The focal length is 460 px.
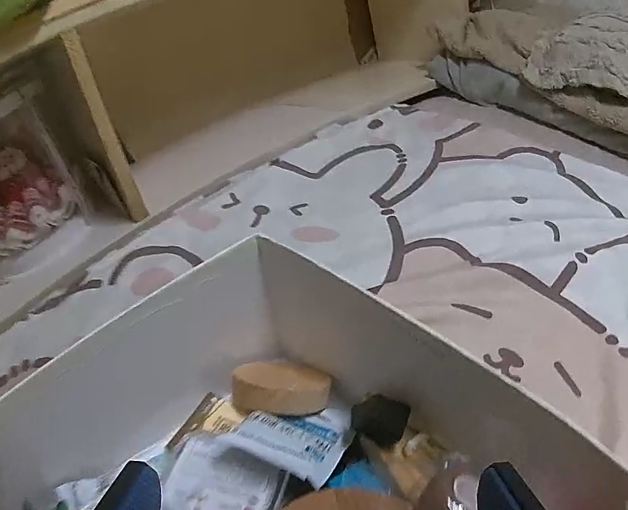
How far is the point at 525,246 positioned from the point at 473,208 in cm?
8.2

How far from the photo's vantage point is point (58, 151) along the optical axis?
493mm

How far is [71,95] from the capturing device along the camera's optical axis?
1.445 ft

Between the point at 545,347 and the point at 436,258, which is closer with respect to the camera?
the point at 545,347

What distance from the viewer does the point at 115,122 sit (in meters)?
0.687

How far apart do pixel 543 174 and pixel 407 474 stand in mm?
440

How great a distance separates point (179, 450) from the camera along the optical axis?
0.254 meters

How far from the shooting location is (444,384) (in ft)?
0.704

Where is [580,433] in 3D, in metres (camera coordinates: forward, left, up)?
(0.154, -0.110, -0.068)

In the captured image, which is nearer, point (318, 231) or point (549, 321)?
point (549, 321)

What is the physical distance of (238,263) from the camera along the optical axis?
29.0 cm

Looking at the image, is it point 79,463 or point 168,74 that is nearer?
point 79,463

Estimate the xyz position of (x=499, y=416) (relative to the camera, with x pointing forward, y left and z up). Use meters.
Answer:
(0.190, -0.087, -0.072)

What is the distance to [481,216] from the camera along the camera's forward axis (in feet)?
1.540

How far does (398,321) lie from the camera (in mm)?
224

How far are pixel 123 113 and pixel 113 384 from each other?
1.889 feet

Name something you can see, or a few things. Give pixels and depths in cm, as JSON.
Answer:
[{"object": "open white rectangular box", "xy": [436, 346], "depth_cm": 20.9}, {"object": "cartoon-print bed cover", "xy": [614, 249], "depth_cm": 40.0}]

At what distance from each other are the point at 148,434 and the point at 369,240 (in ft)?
0.930
